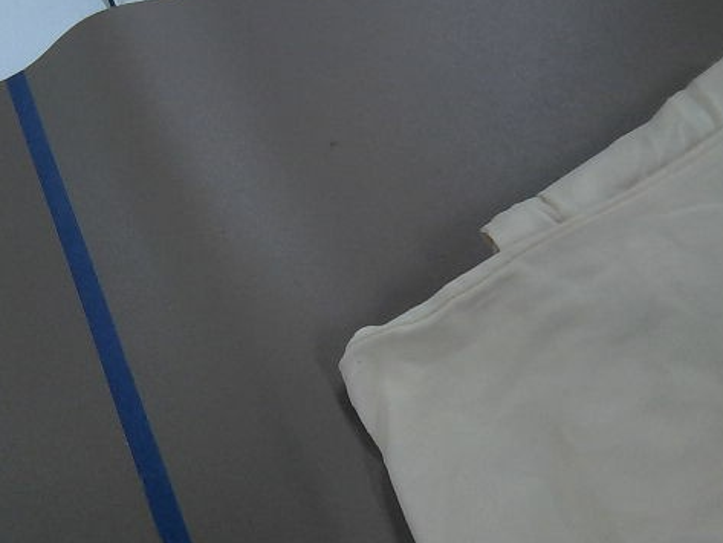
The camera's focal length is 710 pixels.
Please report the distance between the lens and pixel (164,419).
about 274mm
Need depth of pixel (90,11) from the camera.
about 503mm
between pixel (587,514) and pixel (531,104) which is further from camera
pixel (531,104)
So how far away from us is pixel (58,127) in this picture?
about 332mm
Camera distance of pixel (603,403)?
about 256mm
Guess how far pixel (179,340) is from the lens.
about 285mm
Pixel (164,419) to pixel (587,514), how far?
about 159mm
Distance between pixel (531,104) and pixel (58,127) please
about 217mm
